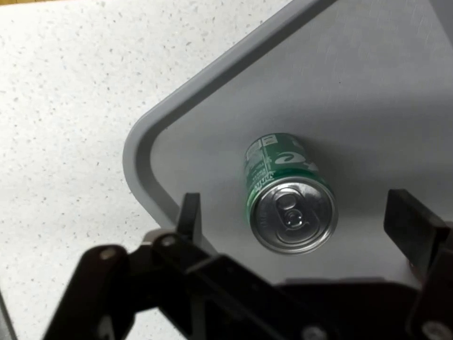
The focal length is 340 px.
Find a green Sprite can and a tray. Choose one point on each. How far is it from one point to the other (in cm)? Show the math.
Green Sprite can: pixel (291, 208), depth ~ 20.7 cm
Tray: pixel (373, 76), depth ~ 28.2 cm
Offset across the image ~ 12.8 cm
Depth offset = 28.2 - 20.7 = 7.5 cm
Distance = sqrt(offset across the image**2 + depth offset**2) = sqrt(12.8**2 + 7.5**2) = 14.8 cm
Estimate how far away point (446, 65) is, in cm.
27.9
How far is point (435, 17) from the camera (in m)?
0.27
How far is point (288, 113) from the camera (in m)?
0.29
